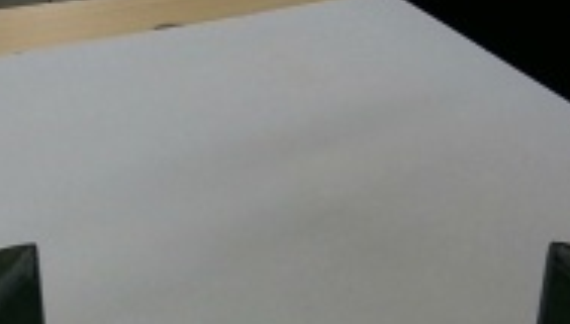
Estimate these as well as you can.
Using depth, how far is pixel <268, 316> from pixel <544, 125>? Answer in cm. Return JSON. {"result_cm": 34.7}
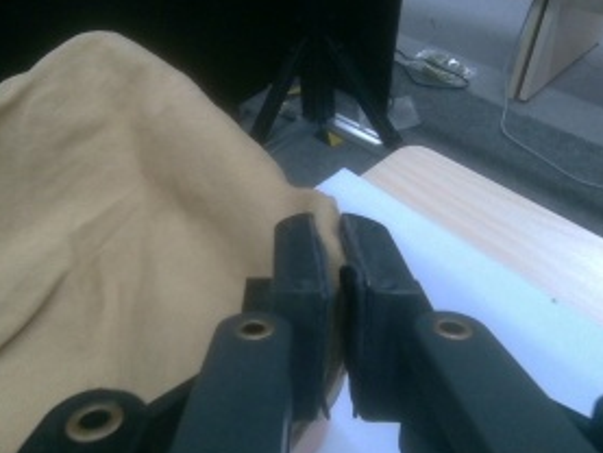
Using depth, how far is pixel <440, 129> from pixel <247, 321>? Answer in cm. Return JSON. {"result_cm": 158.5}
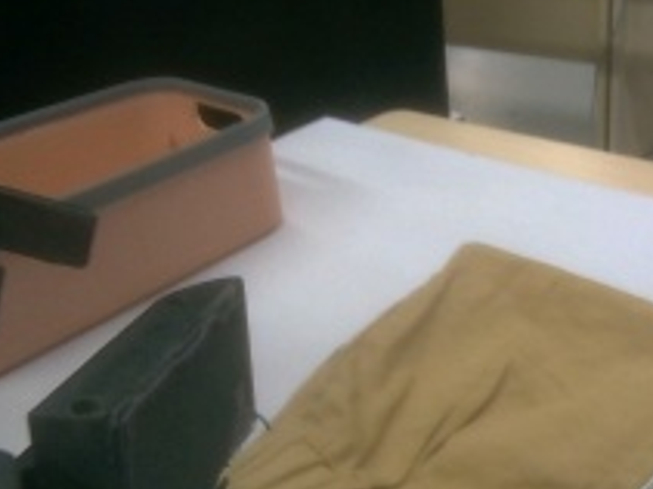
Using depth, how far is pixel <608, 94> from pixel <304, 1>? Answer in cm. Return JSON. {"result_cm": 91.8}
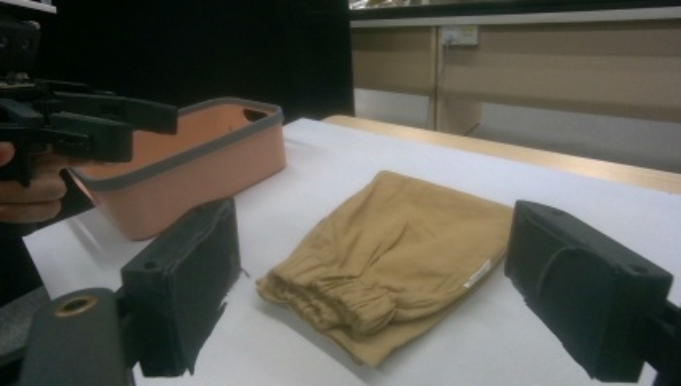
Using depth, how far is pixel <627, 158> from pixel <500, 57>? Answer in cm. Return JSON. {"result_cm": 88.9}
